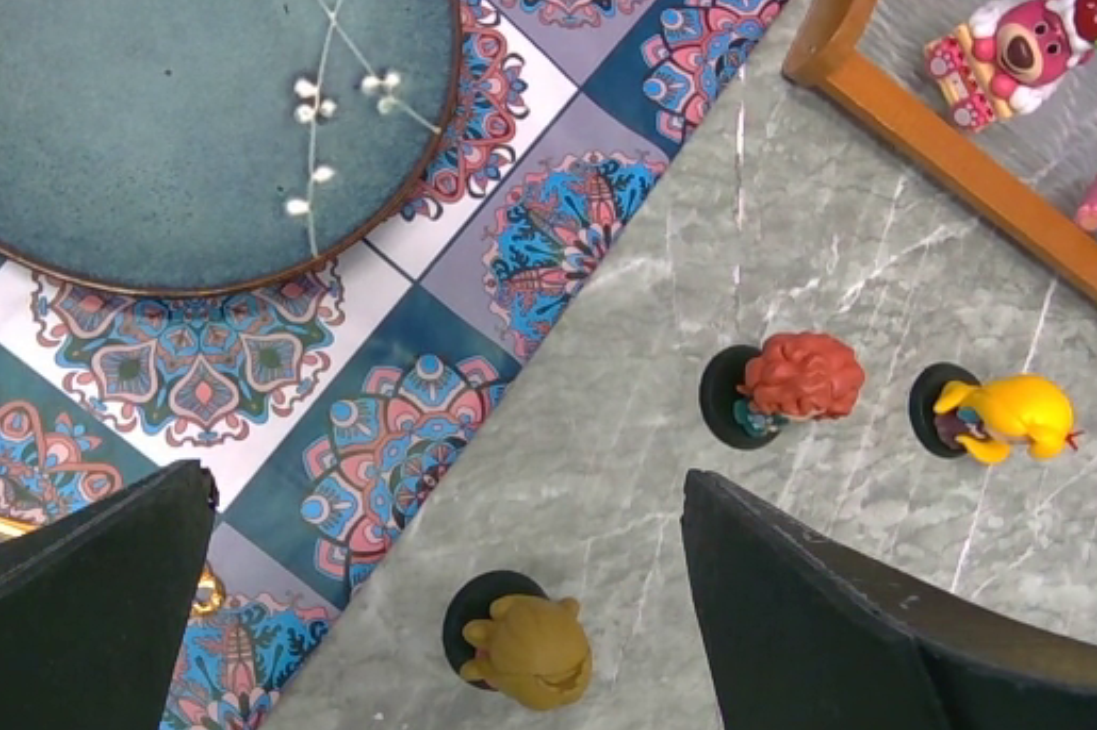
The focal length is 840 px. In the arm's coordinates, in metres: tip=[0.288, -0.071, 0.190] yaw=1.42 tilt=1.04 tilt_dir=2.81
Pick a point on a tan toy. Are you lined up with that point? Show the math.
Tan toy: at (516, 641)
Where the gripper would land if lowered straight down: (324, 490)
Error right in the image: about 0.062 m
Error up in the image: about -0.051 m
Image right, in the arm's axes = (cos(yaw), sin(yaw)) = (cos(1.42), sin(1.42)) = (0.150, 0.989)
Image up, in the arm's axes = (-sin(yaw), cos(yaw)) = (-0.989, 0.150)
Move = error right * image right + error up * image up = 0.062 * (0.150, 0.989) + (-0.051) * (-0.989, 0.150) = (0.060, 0.054) m
Target = tip + move = (0.288, -0.071) + (0.060, 0.054) = (0.348, -0.017) m
Distance to move = sqrt(0.060^2 + 0.054^2) = 0.081 m
Lined up (within 0.02 m)? 0.081 >= 0.02, so no
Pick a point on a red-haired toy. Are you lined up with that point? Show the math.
Red-haired toy: at (806, 375)
Where the gripper would land if lowered straight down: (324, 490)
Error right in the image: about 0.178 m
Error up in the image: about 0.047 m
Image right, in the arm's axes = (cos(yaw), sin(yaw)) = (cos(1.42), sin(1.42)) = (0.150, 0.989)
Image up, in the arm's axes = (-sin(yaw), cos(yaw)) = (-0.989, 0.150)
Move = error right * image right + error up * image up = 0.178 * (0.150, 0.989) + 0.047 * (-0.989, 0.150) = (-0.020, 0.183) m
Target = tip + move = (0.288, -0.071) + (-0.020, 0.183) = (0.268, 0.112) m
Distance to move = sqrt((-0.020)^2 + 0.183^2) = 0.184 m
Lined up (within 0.02 m)? 0.184 >= 0.02, so no
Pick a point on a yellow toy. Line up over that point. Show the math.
Yellow toy: at (961, 413)
Where the gripper would land if lowered straight down: (324, 490)
Error right in the image: about 0.286 m
Error up in the image: about 0.039 m
Image right, in the arm's axes = (cos(yaw), sin(yaw)) = (cos(1.42), sin(1.42)) = (0.150, 0.989)
Image up, in the arm's axes = (-sin(yaw), cos(yaw)) = (-0.989, 0.150)
Move = error right * image right + error up * image up = 0.286 * (0.150, 0.989) + 0.039 * (-0.989, 0.150) = (0.004, 0.289) m
Target = tip + move = (0.288, -0.071) + (0.004, 0.289) = (0.292, 0.218) m
Distance to move = sqrt(0.004^2 + 0.289^2) = 0.289 m
Lined up before moving (within 0.02 m)? 0.289 >= 0.02, so no
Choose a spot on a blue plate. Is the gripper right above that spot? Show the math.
Blue plate: at (82, 56)
Where the gripper would land if lowered straight down: (324, 490)
Error right in the image: about -0.094 m
Error up in the image: about 0.153 m
Image right, in the arm's axes = (cos(yaw), sin(yaw)) = (cos(1.42), sin(1.42)) = (0.150, 0.989)
Image up, in the arm's axes = (-sin(yaw), cos(yaw)) = (-0.989, 0.150)
Move = error right * image right + error up * image up = -0.094 * (0.150, 0.989) + 0.153 * (-0.989, 0.150) = (-0.165, -0.070) m
Target = tip + move = (0.288, -0.071) + (-0.165, -0.070) = (0.123, -0.141) m
Distance to move = sqrt((-0.165)^2 + (-0.070)^2) = 0.179 m
Lined up (within 0.02 m)? 0.179 >= 0.02, so no
